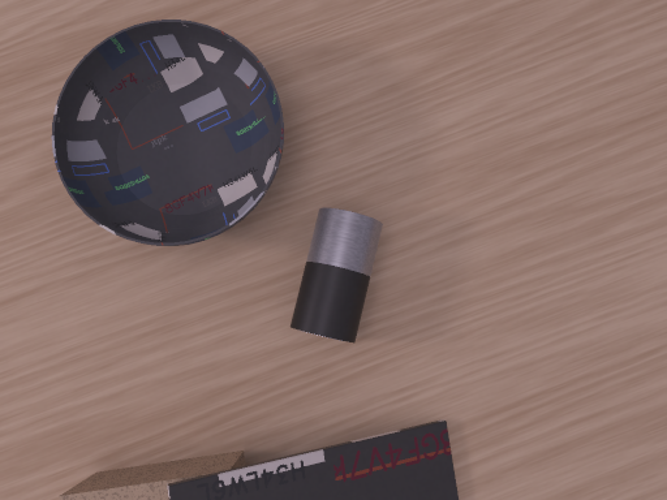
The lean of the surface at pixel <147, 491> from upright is 89 degrees.
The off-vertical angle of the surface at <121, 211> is 41 degrees.
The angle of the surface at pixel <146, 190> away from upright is 90 degrees.
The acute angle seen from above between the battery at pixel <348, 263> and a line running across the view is 76 degrees.
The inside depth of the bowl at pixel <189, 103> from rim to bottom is 0.032m.
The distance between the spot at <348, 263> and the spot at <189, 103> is 0.122m.
